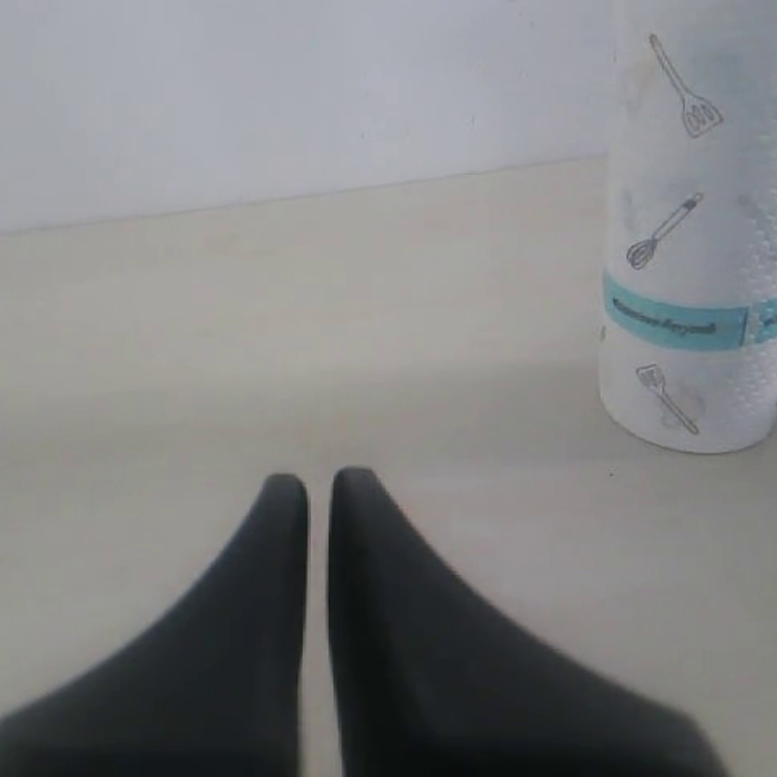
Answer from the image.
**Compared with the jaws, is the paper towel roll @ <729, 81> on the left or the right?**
From what I can see, right.

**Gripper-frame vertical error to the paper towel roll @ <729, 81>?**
You'd move 62 millimeters up.

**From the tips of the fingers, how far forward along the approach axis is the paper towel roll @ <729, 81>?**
The paper towel roll @ <729, 81>: 196 millimeters.

